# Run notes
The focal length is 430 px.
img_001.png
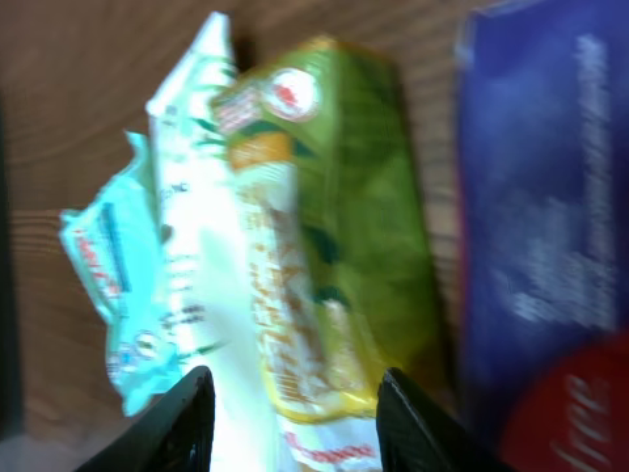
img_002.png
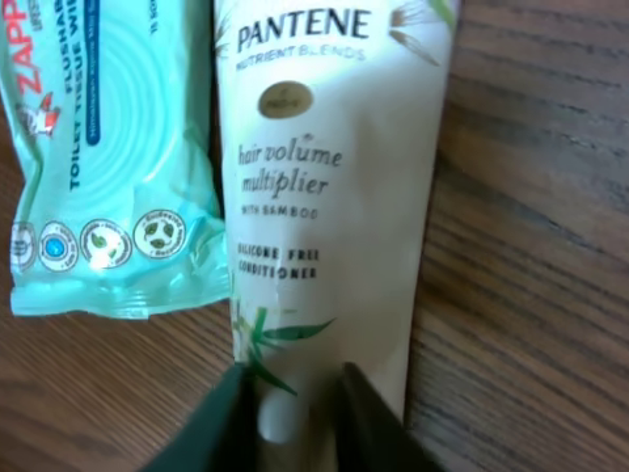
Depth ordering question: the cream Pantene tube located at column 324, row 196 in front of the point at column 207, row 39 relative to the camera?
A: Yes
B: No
A
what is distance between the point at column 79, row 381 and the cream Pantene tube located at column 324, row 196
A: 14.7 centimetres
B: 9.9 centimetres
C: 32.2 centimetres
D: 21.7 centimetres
A
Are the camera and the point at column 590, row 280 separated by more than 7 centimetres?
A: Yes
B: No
A
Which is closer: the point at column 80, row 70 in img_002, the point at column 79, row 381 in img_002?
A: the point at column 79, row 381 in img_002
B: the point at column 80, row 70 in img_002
B
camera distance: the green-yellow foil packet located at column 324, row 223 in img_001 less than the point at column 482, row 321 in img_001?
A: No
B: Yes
A
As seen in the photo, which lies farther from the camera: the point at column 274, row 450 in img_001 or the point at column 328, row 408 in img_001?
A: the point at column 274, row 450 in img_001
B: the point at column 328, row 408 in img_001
A
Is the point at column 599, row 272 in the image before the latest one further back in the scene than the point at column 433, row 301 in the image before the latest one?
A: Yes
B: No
B
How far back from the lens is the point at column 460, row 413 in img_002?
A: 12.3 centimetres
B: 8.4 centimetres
A
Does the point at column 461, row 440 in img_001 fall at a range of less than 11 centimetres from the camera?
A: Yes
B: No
A
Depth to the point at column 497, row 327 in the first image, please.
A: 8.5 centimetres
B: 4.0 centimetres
A
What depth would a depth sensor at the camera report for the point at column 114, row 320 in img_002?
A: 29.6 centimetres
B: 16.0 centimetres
B
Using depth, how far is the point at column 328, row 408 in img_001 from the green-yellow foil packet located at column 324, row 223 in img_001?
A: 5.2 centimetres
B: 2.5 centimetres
A
